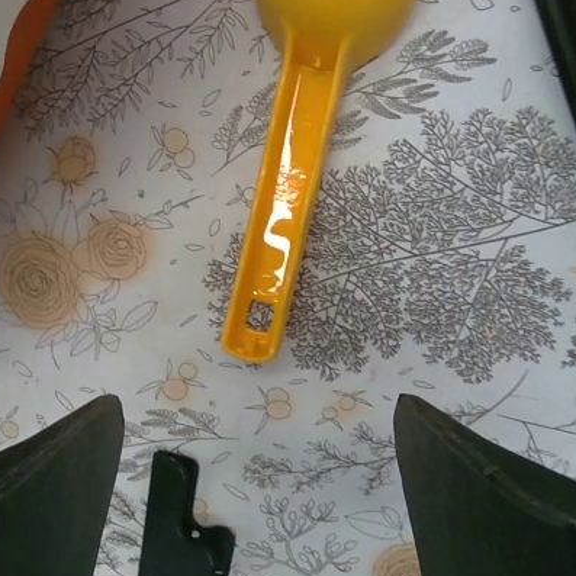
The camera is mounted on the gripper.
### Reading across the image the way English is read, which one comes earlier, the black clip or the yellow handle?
The black clip

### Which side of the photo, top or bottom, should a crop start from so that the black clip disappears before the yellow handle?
Bottom

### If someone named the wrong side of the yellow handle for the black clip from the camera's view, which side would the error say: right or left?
Right

